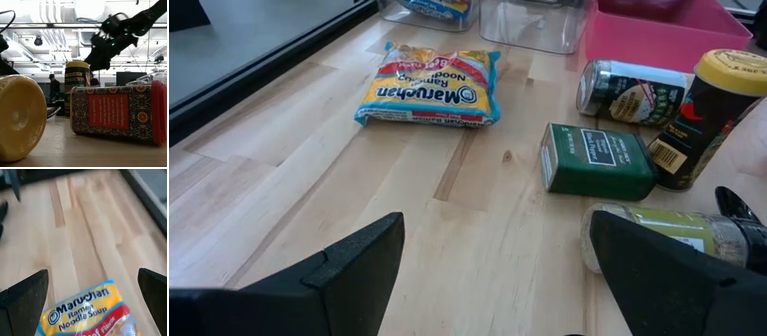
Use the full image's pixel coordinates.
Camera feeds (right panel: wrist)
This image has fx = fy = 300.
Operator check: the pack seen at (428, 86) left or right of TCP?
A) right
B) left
B) left
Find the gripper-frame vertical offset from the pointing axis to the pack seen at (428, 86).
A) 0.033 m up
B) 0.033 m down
A) 0.033 m up
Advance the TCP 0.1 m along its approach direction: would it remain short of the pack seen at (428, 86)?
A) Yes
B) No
A) Yes
